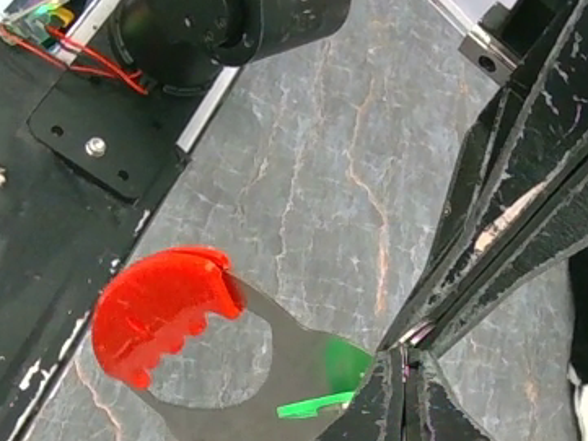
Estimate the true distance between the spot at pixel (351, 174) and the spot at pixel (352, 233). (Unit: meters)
0.045
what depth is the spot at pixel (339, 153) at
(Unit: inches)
20.6
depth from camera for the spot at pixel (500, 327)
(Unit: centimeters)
56.2
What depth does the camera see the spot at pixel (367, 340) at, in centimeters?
48.9
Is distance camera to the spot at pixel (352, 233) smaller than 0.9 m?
yes
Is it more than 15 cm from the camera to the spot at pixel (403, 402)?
no
